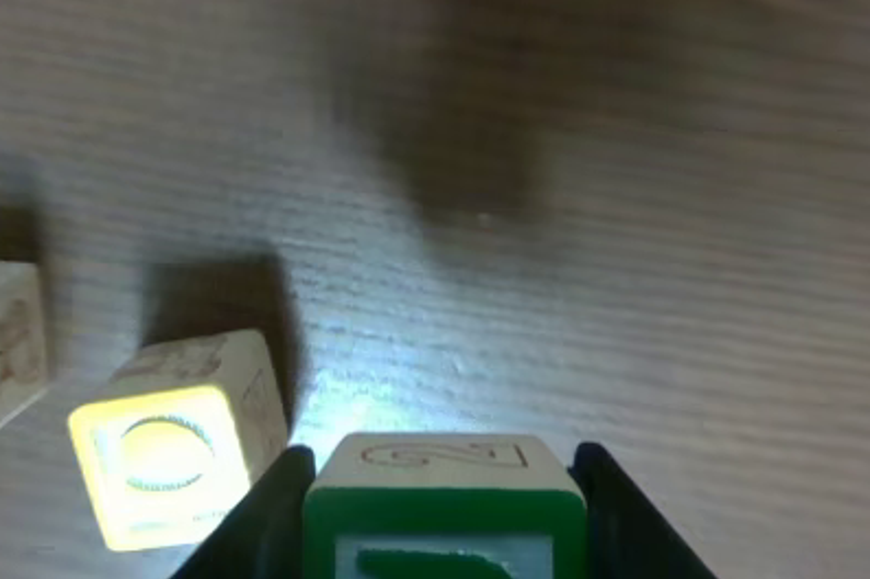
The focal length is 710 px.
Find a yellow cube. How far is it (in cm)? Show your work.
Location: (182, 430)
Edge pixels: (82, 469), (283, 414)
Size in the image = √((283 - 82)² + (469 - 414)²) = 208 px
Actual size ≈ 4.0 cm
Distance from the camera = focal length × actual size / size in the image = 710 × 4.0 / 208 = 13.7 cm
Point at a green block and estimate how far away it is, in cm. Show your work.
Location: (445, 512)
Edge pixels: (305, 532), (586, 532)
Size in the image = 586 - 305 = 281 px
Actual size ≈ 2.9 cm
Distance from the camera = focal length × actual size / size in the image = 710 × 2.9 / 281 = 7.3 cm
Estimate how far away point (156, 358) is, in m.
0.147
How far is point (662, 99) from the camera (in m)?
0.145
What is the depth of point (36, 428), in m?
0.163
